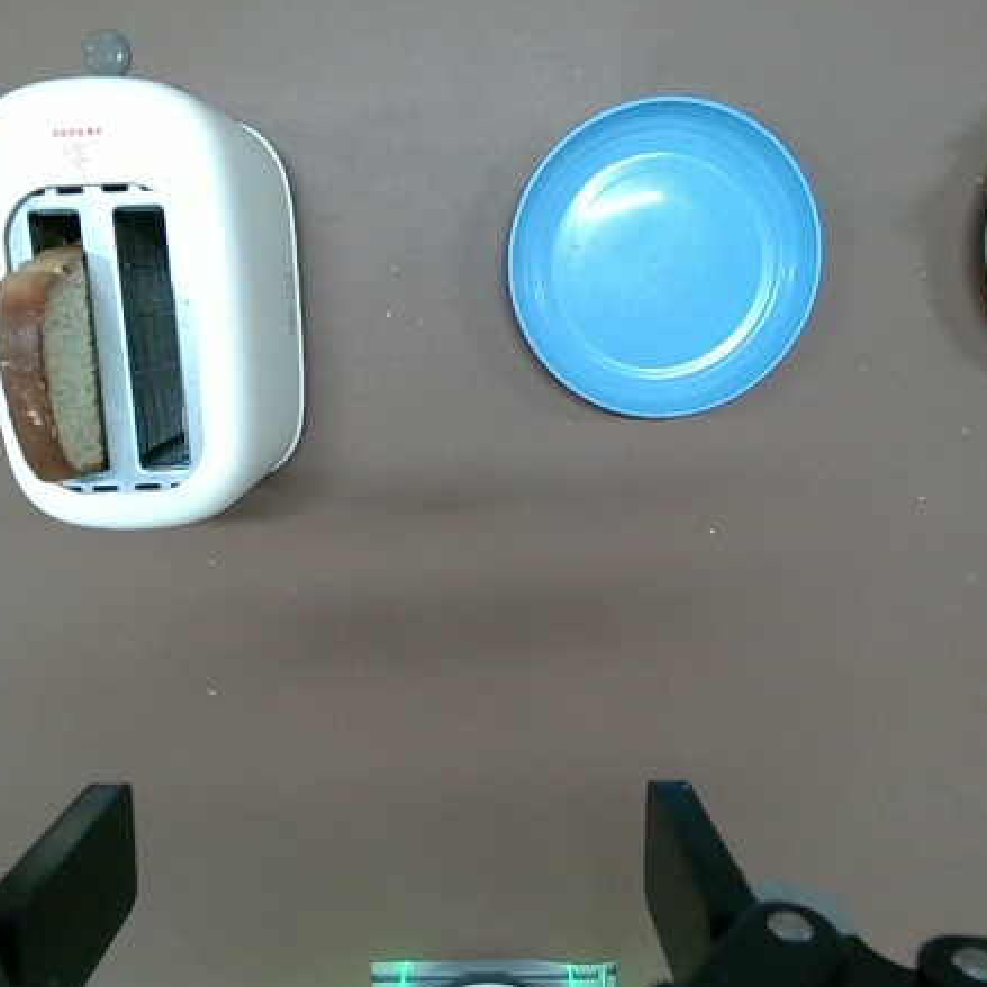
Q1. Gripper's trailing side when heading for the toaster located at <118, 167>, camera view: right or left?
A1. right

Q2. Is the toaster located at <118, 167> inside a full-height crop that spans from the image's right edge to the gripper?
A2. no

